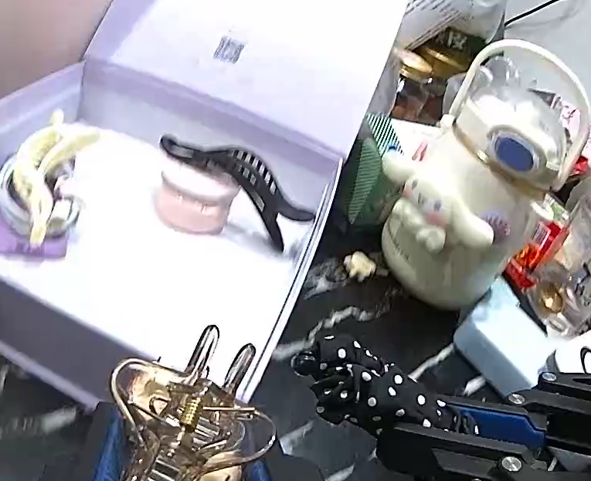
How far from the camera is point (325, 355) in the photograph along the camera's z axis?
0.16m

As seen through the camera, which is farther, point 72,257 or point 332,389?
point 72,257

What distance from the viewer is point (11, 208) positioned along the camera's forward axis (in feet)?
0.76

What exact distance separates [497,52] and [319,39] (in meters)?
0.14

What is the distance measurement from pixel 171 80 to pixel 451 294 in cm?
25.9

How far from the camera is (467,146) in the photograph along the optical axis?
29.3 centimetres

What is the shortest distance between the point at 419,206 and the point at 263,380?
14.9 cm

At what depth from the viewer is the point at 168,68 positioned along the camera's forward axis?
1.118 ft

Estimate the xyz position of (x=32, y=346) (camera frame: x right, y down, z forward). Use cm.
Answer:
(-11.8, 4.7, 18.7)

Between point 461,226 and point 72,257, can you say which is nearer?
point 72,257

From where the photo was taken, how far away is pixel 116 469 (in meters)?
0.09

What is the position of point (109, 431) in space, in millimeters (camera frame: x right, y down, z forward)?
(-40, 42, 92)

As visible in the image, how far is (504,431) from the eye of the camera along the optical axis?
154mm

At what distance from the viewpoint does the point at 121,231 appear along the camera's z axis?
28.5 centimetres

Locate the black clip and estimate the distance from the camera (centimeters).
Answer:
(242, 175), 30.0 centimeters

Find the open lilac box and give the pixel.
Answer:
(103, 314)

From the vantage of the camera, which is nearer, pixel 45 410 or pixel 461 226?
pixel 45 410

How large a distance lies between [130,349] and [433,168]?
22.8 cm

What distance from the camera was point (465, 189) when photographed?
0.950 feet

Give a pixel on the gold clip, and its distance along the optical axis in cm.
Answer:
(180, 453), 10.0 cm
